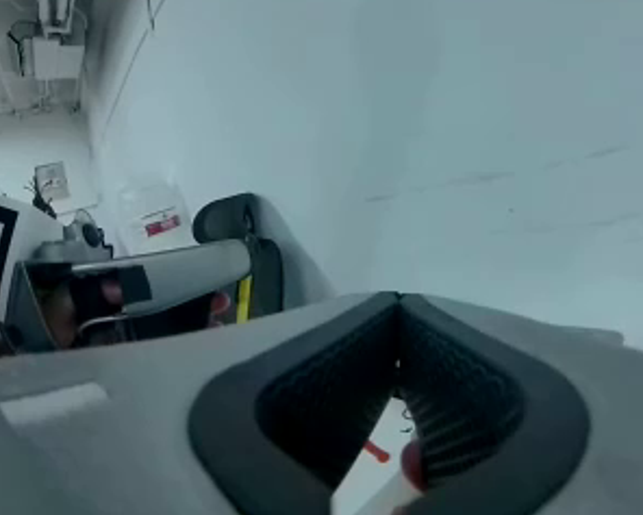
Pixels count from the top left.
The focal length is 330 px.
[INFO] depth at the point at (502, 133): 0.449 meters.
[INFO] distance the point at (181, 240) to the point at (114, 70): 1.704 meters.
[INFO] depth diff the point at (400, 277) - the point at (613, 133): 0.440 meters.
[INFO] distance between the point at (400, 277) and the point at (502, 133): 0.410 meters.
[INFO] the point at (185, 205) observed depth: 1.717 meters.
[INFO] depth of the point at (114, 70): 2.265 meters.
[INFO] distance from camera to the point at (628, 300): 0.412 meters.
